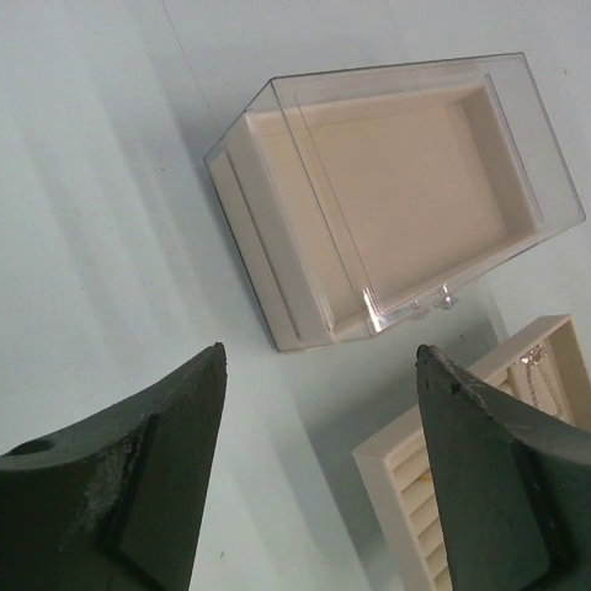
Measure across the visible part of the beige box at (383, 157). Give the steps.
True size ≈ 16.5 cm
Edges: (350, 70), (440, 307)
Size in the image = √((440 - 350)² + (307 - 70)²) = 254 px
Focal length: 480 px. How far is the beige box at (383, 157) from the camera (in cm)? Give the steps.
Depth = focal length × true size / size in the image = 480 × 16.5 / 254 = 31.2 cm
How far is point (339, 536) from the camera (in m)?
0.32
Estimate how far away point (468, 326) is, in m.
0.42
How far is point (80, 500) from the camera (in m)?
0.06
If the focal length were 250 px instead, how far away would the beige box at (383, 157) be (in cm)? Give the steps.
Depth = focal length × true size / size in the image = 250 × 16.5 / 254 = 16.2 cm
